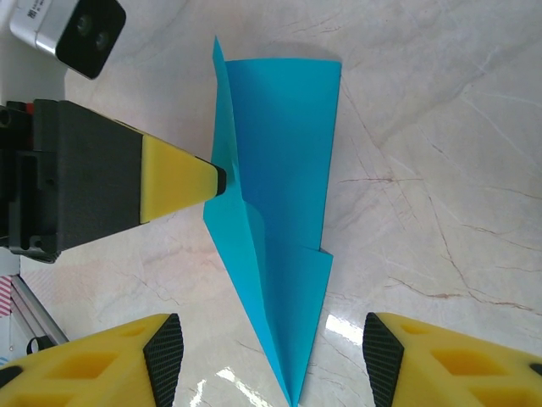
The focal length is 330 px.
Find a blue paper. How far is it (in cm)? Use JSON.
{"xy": [275, 103], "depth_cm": 18.7}
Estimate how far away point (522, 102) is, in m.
0.118
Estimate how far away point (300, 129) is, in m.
0.179
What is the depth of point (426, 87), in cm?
13.9
